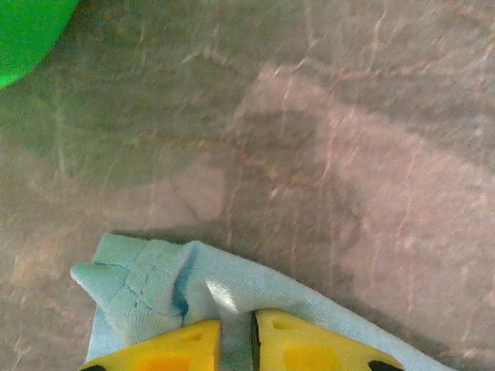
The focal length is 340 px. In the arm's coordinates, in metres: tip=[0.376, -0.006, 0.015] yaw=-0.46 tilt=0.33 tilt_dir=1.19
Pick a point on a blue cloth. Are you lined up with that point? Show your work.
Blue cloth: pixel (152, 288)
Going straight down, the gripper lands at: (236, 326)
Offset right in the picture: about -0.024 m
Offset up in the picture: about 0.012 m
Picture right, in the arm's axes = (cos(yaw), sin(yaw)) = (cos(-0.46), sin(-0.46)) = (0.896, -0.444)
Picture up, in the arm's axes = (-sin(yaw), cos(yaw)) = (0.444, 0.896)
Move = offset right * picture right + offset up * picture up = -0.024 * (0.896, -0.444) + 0.012 * (0.444, 0.896) = (-0.016, 0.021) m
Target = tip + move = (0.376, -0.006) + (-0.016, 0.021) = (0.360, 0.015) m
Length of the move = sqrt((-0.016)^2 + 0.021^2) = 0.026 m
Lined up (within 0.02 m)? 0.026 >= 0.02, so no
